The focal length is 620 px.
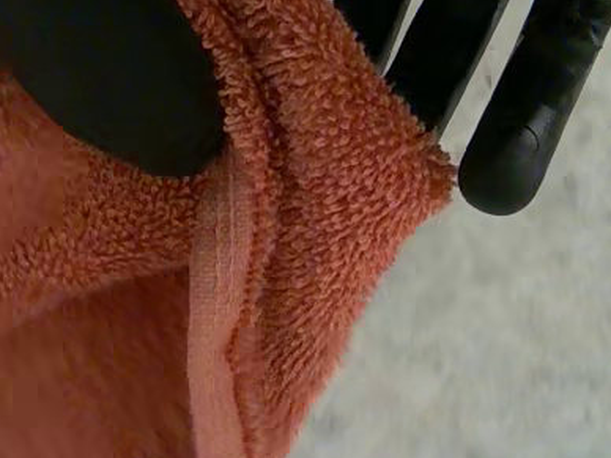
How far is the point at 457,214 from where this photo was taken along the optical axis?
60.5 cm

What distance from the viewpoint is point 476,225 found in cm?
59.8

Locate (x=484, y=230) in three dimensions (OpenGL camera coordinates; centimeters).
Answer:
(17.1, -0.1, -59.5)

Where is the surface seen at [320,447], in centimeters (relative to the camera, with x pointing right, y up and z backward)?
(1.5, -21.8, -63.1)

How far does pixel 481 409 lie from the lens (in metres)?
0.58

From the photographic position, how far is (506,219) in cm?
59.1

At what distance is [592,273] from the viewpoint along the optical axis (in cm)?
56.0

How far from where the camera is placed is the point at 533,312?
574 mm

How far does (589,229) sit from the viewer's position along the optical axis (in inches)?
22.19

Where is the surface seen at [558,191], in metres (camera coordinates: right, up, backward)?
(0.236, 0.036, -0.575)

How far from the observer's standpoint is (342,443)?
2.047ft

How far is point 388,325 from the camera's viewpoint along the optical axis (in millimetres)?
619
